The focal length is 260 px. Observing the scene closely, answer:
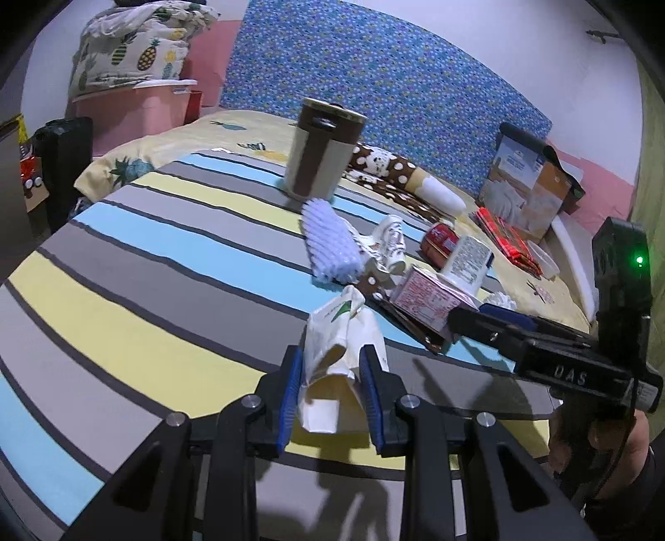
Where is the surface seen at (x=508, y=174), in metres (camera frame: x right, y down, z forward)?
(0.954, -0.600, 1.027)

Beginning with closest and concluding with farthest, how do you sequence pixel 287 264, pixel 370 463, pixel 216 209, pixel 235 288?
pixel 370 463 → pixel 235 288 → pixel 287 264 → pixel 216 209

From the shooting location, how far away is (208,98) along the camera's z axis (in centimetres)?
103.5

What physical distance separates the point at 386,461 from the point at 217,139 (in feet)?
2.823

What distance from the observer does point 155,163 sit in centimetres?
42.5

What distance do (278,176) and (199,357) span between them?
318 millimetres

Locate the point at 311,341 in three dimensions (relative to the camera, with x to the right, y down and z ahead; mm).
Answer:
(-9, 26, 121)

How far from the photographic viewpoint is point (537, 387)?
212 millimetres

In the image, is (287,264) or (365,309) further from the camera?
(287,264)

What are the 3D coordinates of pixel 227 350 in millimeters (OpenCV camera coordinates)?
(-62, 38, 144)

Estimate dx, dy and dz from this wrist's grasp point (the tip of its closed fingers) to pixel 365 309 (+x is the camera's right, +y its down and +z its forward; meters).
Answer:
(0.021, -0.021, 0.022)

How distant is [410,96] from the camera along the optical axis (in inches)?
40.54

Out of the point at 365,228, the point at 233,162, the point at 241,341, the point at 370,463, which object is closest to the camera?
the point at 370,463

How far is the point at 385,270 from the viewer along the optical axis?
0.733 feet

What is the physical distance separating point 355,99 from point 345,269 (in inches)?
51.27

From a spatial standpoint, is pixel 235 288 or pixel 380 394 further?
pixel 235 288

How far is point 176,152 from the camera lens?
18.42 inches

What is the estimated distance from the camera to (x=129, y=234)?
0.177 meters

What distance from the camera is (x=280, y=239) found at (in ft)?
0.807

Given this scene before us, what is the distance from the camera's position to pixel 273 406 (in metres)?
0.078

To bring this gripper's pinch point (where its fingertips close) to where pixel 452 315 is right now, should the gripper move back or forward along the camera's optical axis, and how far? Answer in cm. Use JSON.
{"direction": "forward", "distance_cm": 2.6}

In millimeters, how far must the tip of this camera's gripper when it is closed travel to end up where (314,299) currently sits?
77

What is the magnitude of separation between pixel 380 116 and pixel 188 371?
1426mm

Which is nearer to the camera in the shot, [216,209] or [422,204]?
[216,209]

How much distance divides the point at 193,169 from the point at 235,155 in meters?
0.108

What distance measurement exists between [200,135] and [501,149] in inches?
58.19

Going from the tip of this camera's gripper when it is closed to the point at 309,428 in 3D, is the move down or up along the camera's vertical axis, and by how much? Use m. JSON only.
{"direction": "down", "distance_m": 0.034}
